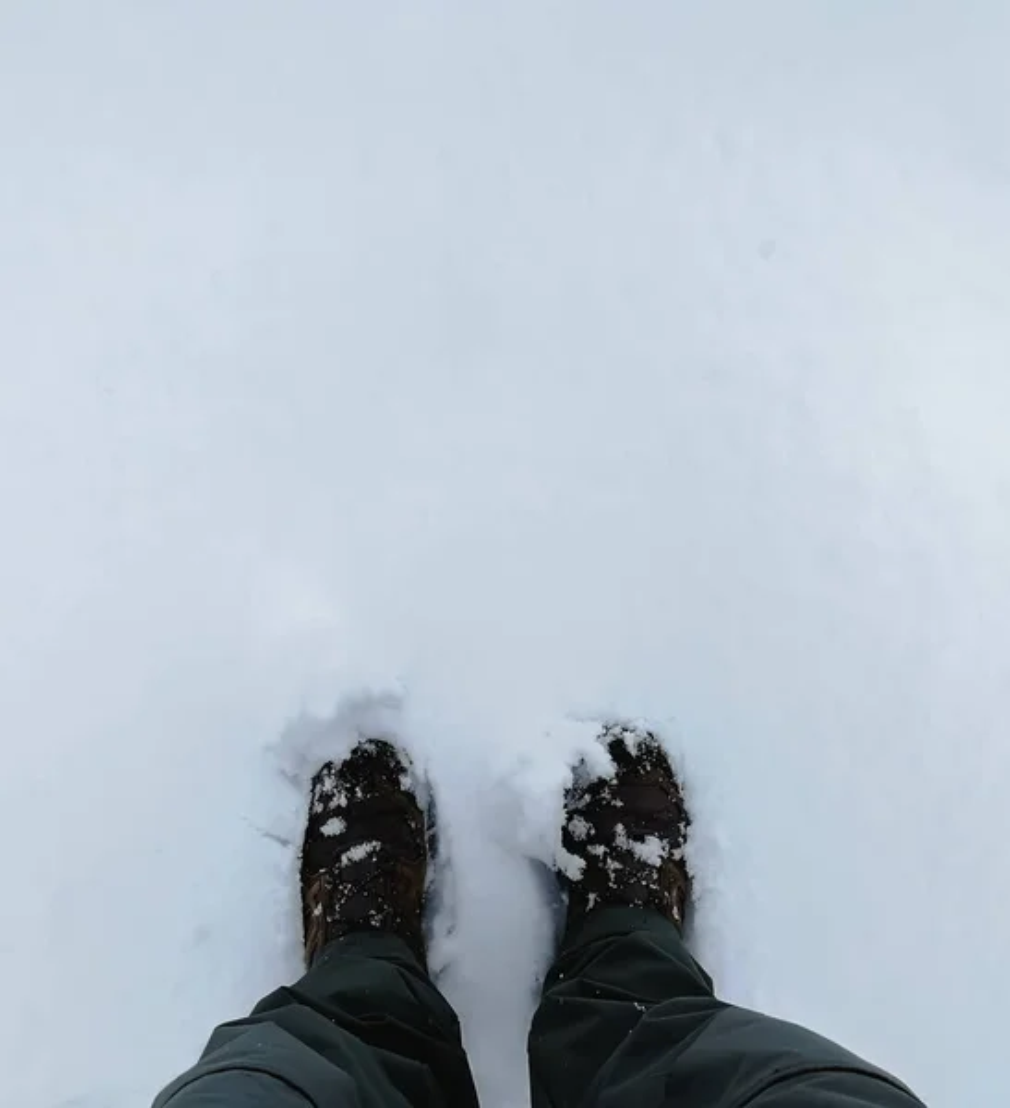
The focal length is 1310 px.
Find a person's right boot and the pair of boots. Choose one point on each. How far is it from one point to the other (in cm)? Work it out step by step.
Person's right boot: at (626, 831), depth: about 110.9 cm
Pair of boots: at (405, 839), depth: about 109.5 cm
Gap in the image plane: about 18.7 cm
Depth gap = 110.9 - 109.5 = 1.4 cm
Straight-line distance = sqrt(gap in the image plane^2 + depth gap^2) = sqrt(18.7^2 + 1.4^2) = 18.8 cm
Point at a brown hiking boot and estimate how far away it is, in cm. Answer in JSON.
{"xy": [364, 850], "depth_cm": 108.4}
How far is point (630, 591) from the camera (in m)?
1.128
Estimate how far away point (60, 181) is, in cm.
123.5
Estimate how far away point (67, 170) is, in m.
1.236
